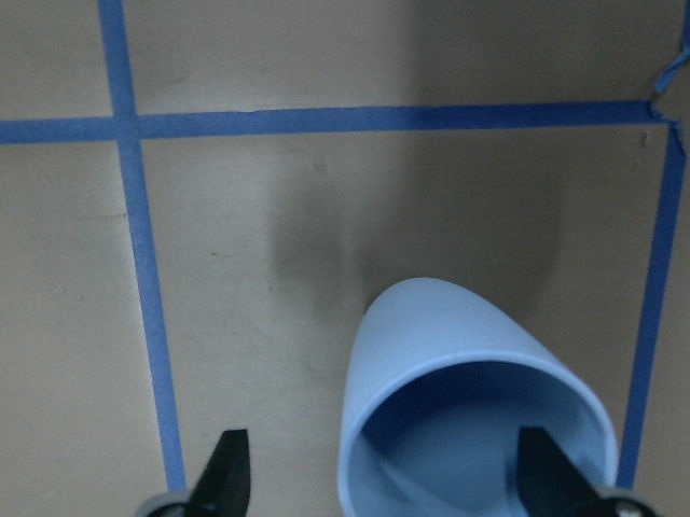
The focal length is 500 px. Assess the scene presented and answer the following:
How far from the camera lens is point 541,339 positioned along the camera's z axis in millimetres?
241

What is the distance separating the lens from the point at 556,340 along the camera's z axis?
0.241 metres

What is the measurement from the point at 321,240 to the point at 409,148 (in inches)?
2.21

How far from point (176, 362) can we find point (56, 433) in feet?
0.249

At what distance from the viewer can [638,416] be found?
0.255 m

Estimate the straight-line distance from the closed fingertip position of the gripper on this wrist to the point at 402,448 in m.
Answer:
0.041

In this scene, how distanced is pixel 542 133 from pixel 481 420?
0.408 ft

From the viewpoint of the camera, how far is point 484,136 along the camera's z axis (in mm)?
213

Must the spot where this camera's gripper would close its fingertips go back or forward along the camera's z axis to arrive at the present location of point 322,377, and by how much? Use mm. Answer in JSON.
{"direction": "forward", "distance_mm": 85}

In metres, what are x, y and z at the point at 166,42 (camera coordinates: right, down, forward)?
(-0.074, -0.087, 0.201)

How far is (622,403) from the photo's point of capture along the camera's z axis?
0.827 ft

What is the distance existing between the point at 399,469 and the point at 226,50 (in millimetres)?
178

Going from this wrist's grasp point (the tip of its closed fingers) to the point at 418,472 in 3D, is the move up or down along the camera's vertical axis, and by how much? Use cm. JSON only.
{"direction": "down", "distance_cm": 2.2}

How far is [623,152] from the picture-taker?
0.710ft

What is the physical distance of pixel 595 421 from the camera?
15.6cm

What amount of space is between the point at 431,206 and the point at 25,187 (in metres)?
0.178

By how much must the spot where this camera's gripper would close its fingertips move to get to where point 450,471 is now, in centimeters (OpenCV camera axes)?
(2.6, 2.3, 2.9)

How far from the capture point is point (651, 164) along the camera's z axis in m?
0.218

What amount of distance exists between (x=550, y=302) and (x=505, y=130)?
84 mm

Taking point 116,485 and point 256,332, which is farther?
point 116,485

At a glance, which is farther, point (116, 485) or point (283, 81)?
point (116, 485)

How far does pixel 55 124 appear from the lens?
20.9 cm

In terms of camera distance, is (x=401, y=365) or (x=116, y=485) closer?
(x=401, y=365)

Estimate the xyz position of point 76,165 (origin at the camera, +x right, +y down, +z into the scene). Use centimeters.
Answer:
(-11.8, -4.0, 21.4)

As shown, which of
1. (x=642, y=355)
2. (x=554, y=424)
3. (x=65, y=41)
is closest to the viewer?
(x=554, y=424)

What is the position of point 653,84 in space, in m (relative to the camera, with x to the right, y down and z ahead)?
(0.128, -0.073, 0.208)

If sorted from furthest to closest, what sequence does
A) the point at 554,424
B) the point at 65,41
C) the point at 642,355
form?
1. the point at 642,355
2. the point at 65,41
3. the point at 554,424
